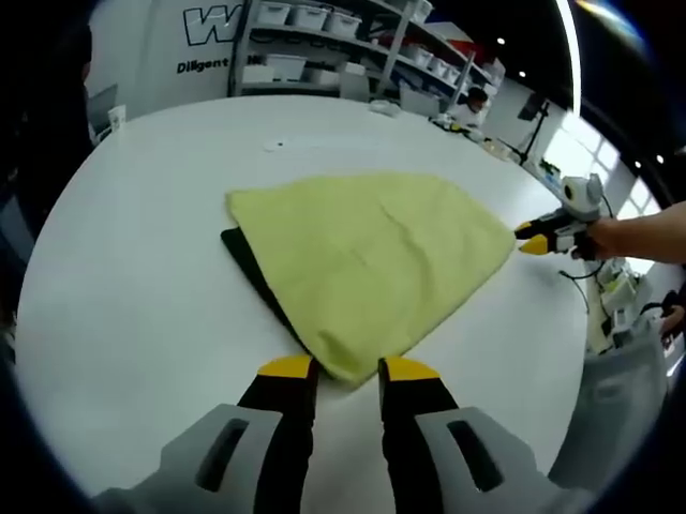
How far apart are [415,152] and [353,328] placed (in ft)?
1.58

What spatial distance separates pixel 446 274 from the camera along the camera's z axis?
0.22 m

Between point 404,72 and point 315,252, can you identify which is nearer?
point 315,252

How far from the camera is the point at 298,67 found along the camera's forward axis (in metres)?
1.59

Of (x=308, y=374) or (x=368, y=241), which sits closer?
(x=308, y=374)

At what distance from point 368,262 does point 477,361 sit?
0.13 metres

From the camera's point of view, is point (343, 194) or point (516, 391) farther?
point (343, 194)

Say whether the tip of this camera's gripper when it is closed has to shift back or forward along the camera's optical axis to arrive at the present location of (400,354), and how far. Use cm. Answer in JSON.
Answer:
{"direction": "forward", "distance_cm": 2.3}

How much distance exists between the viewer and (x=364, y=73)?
198.8 cm

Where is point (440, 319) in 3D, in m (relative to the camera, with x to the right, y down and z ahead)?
(0.078, 0.054, 0.176)

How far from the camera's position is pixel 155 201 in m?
0.19

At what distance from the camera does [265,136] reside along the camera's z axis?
0.36 metres

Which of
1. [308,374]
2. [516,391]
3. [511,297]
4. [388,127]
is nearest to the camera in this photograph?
[308,374]

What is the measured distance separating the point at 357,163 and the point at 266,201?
7.41 inches

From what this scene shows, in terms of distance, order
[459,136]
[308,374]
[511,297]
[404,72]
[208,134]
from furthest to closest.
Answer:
[404,72] → [459,136] → [208,134] → [511,297] → [308,374]

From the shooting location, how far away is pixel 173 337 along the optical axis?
0.11 metres

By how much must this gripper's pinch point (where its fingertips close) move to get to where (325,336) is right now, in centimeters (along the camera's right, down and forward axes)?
(-1.1, 0.1, 1.3)

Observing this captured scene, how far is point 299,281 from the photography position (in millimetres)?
164

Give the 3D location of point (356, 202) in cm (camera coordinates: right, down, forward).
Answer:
(1.0, -6.2, 25.9)

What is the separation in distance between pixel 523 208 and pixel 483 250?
40.8 centimetres

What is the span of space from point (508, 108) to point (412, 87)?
2.89 m

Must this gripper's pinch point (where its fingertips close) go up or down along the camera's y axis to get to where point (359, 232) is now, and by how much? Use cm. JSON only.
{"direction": "up", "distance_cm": 7.3}

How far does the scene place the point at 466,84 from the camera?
2.63 m

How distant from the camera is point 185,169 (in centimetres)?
24.2

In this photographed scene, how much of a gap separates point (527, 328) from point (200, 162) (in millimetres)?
483

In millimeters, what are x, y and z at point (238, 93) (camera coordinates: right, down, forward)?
(-883, -1318, 1335)

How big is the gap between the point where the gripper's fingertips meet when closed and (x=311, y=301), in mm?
42
